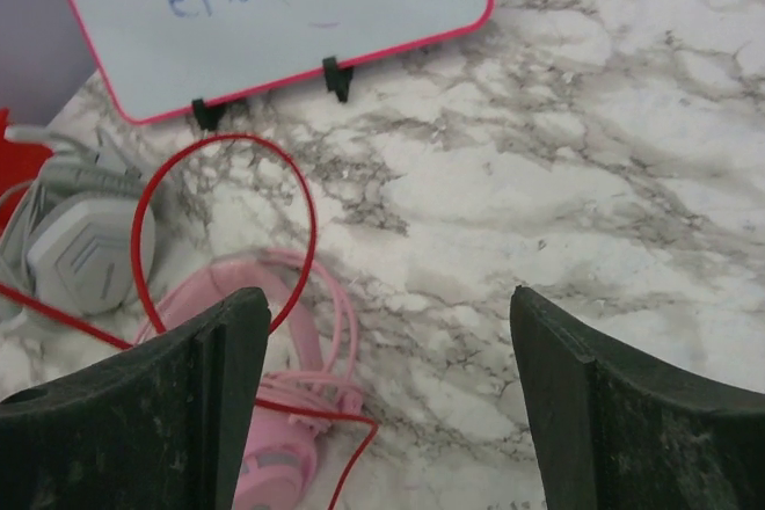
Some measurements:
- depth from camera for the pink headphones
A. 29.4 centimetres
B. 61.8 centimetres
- A
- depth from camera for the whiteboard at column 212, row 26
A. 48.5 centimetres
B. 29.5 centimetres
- A
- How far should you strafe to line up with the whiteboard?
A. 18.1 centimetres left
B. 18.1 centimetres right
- A
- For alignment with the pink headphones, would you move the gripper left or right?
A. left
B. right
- A
